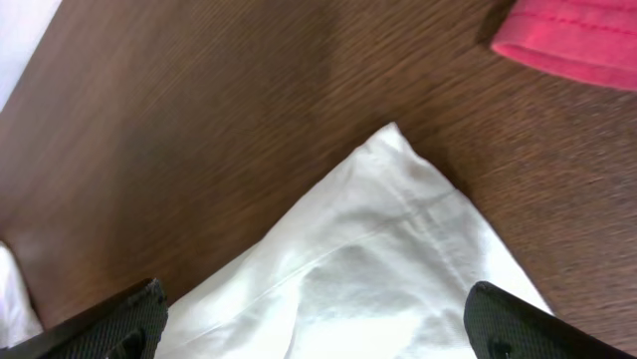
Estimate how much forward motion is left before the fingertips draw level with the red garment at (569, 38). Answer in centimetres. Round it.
3 cm

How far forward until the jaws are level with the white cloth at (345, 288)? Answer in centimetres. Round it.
4 cm

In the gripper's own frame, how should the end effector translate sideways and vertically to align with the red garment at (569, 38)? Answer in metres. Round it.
right 0.07 m and up 0.07 m

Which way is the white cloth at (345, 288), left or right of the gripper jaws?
right

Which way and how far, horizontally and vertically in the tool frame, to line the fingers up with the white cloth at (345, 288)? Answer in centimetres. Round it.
right 1 cm and down 4 cm

